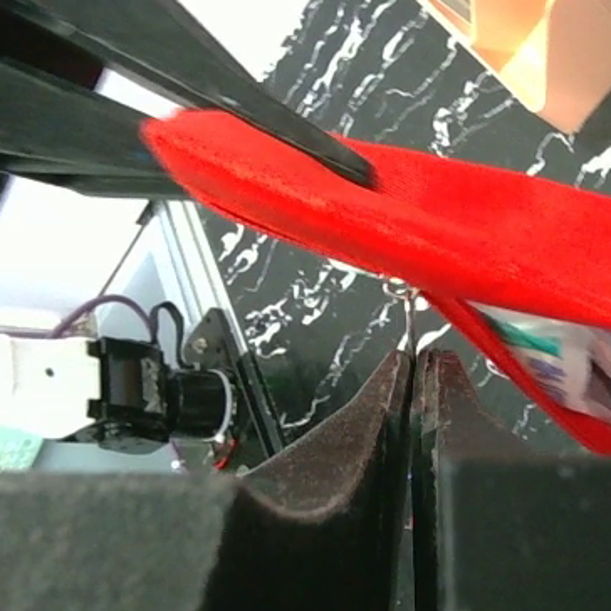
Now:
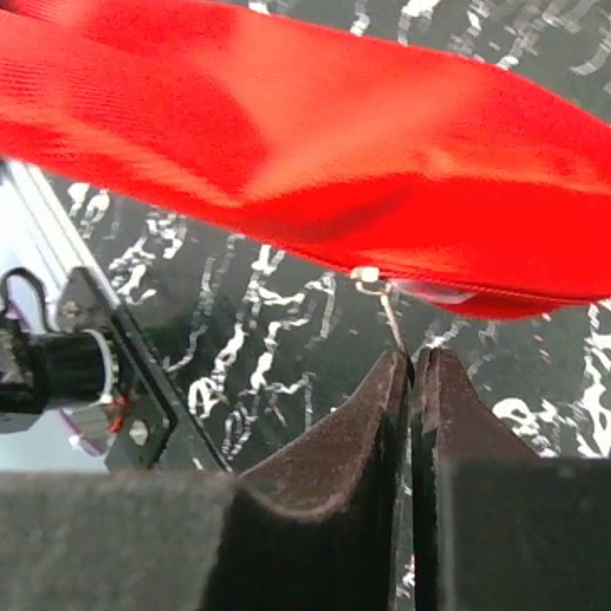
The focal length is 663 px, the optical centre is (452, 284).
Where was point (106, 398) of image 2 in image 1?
[219, 437]
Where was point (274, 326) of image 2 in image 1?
hidden
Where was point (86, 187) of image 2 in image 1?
[240, 235]
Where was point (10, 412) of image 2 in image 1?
[144, 437]
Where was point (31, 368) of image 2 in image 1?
[166, 400]
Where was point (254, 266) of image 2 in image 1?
hidden
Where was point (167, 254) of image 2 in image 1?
[305, 320]
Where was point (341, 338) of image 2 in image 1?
hidden
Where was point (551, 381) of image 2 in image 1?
out of view
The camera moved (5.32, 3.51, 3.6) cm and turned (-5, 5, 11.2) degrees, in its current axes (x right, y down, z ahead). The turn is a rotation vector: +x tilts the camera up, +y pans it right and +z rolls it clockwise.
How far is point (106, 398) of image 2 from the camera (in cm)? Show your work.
Same point in image 1: (219, 437)
Lens distortion: small
Corrected for the turn = (219, 437) rotated by (5, -5, -11.2) degrees = (187, 430)
Disparity in x = 187 - 106 = 81 px
Pixels from centre = 187 - 452 = -265 px
Depth = (focal length × move right - pixels from centre × move ahead) / disparity = (663 × 5.32 - (-265) × 3.6) / 81 = (3527.16 - (-954)) / 81 = 4481.16 / 81 = 55.3 cm
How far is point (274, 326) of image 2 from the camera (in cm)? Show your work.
Same point in image 1: hidden, so can't triangulate
Depth by eye ≈ 44.4 cm
